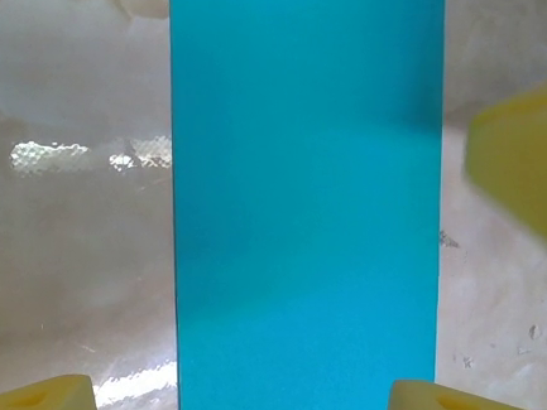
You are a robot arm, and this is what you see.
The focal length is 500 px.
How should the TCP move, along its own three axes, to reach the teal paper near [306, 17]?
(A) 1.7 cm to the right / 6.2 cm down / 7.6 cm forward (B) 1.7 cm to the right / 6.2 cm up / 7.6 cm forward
(B)
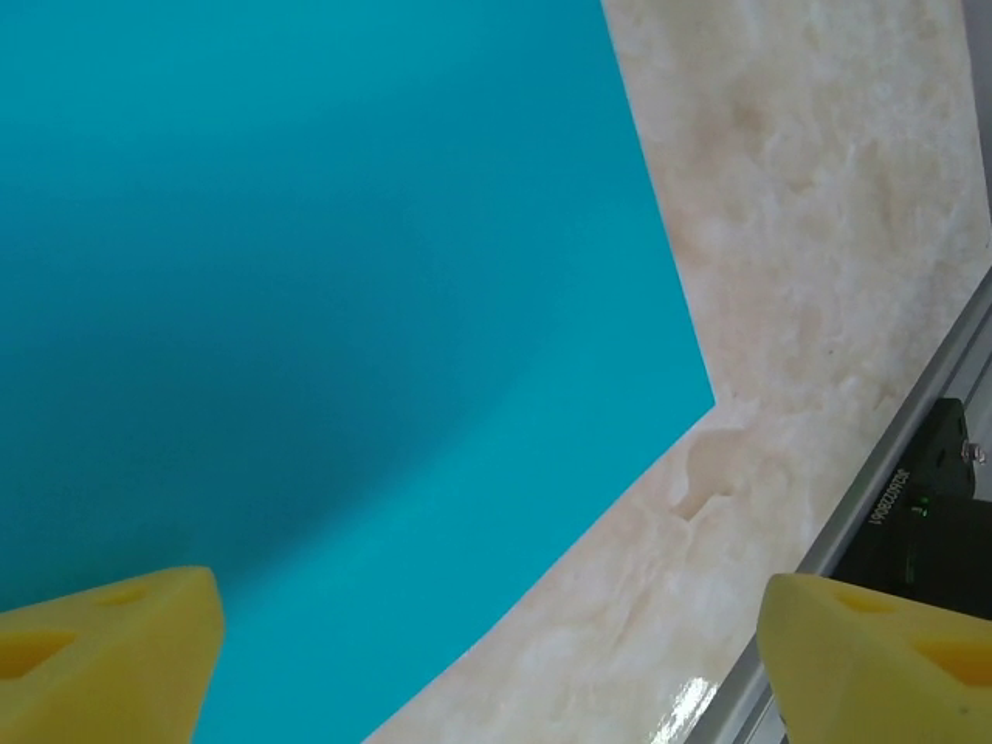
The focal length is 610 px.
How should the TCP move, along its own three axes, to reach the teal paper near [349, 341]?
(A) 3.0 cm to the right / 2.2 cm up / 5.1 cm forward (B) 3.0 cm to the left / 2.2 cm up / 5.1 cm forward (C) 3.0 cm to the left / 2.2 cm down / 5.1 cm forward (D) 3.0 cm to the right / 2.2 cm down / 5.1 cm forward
(B)
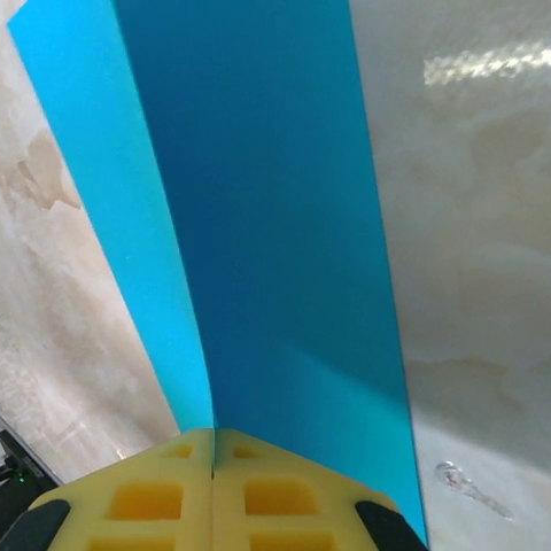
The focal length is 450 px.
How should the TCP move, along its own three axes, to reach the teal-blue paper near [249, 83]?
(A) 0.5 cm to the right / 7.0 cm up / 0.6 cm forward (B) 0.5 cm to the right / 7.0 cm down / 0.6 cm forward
(A)
